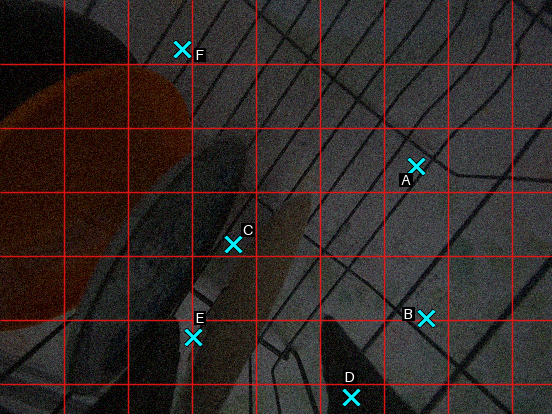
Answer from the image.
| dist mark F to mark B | 34cm |
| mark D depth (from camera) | 7cm |
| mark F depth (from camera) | 20cm |
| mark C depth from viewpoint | 23cm |
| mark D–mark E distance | 21cm |
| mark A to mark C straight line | 19cm |
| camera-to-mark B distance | 26cm |
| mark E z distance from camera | 24cm |
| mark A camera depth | 24cm |
